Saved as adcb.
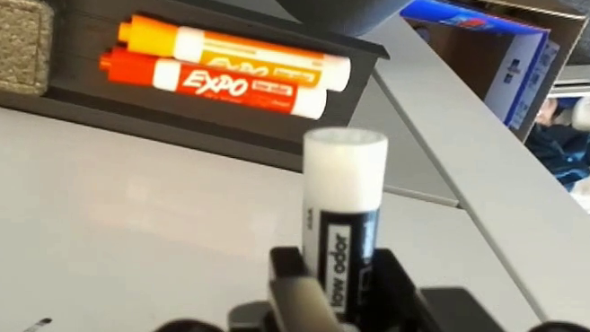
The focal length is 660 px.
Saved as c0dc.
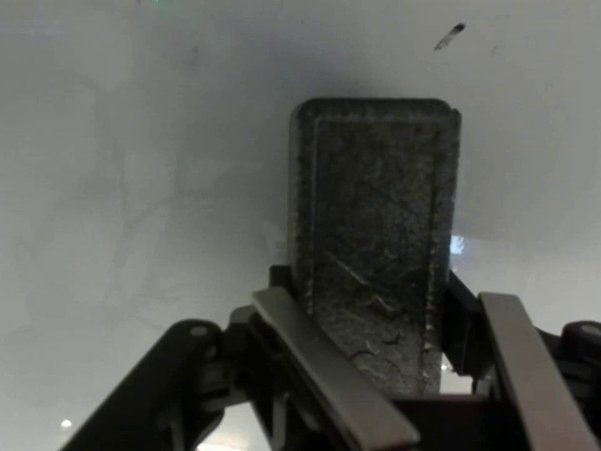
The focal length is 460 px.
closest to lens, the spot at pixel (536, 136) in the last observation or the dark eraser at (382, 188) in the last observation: the dark eraser at (382, 188) in the last observation
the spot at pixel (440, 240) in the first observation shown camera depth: 37.0 centimeters
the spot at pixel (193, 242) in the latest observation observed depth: 19.3 centimeters
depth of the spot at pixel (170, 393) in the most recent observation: 9.0 centimeters
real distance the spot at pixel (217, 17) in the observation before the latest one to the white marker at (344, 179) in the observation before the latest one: 20.7 centimeters
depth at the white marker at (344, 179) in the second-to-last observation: 14.5 centimeters
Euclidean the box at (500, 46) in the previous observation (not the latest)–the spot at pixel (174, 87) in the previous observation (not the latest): 94.6 centimeters
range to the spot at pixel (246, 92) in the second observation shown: 18.4 centimeters
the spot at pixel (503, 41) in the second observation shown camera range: 18.4 centimeters
